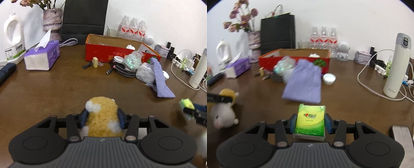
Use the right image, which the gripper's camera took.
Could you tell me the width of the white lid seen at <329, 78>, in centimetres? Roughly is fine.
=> 4
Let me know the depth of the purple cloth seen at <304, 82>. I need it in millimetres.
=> 273
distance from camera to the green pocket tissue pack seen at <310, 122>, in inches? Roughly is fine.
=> 5
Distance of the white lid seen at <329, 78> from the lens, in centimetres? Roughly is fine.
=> 31
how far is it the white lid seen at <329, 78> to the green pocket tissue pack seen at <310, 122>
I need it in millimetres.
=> 219
